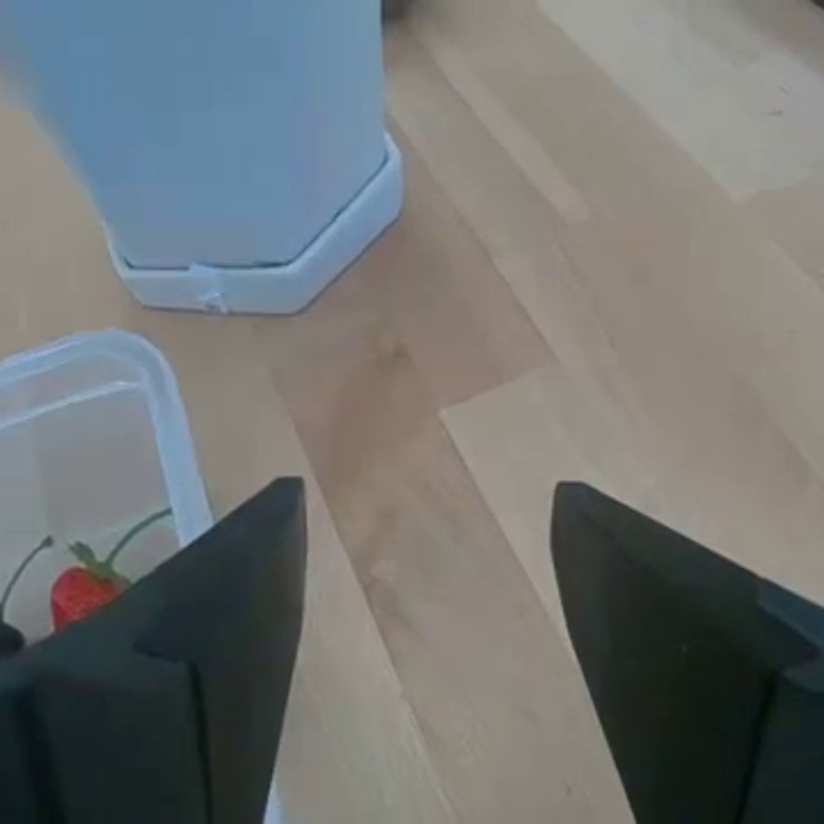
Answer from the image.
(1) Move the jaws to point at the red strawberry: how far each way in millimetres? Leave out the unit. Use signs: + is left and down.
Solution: 93, 74
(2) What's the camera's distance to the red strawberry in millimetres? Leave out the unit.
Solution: 228
